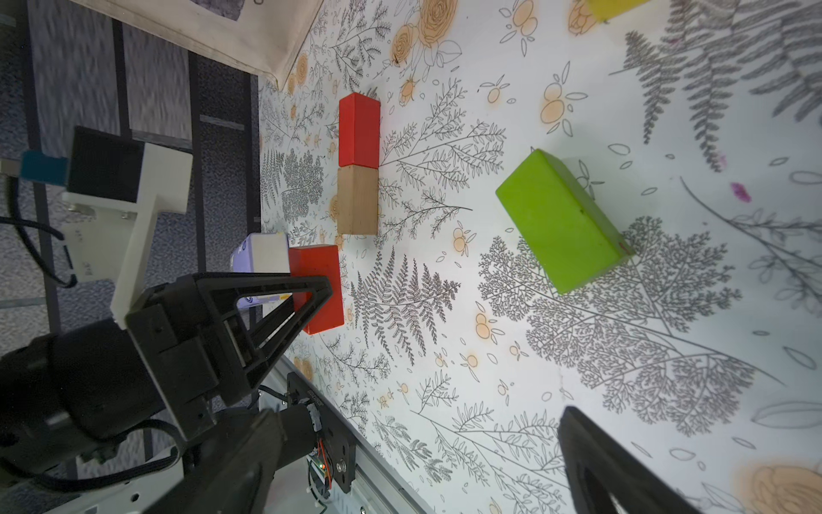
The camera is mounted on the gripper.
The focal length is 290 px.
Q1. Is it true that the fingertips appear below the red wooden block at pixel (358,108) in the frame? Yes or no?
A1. yes

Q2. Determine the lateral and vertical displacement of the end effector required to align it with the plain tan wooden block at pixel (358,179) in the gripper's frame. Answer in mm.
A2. 55 left; 30 up

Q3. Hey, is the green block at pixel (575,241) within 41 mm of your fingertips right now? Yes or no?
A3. no

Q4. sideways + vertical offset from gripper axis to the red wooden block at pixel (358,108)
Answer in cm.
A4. 5.4 left; 8.6 up

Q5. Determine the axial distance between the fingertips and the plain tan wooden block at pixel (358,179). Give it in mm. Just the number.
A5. 206

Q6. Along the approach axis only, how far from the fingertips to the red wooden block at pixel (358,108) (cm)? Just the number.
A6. 22.6

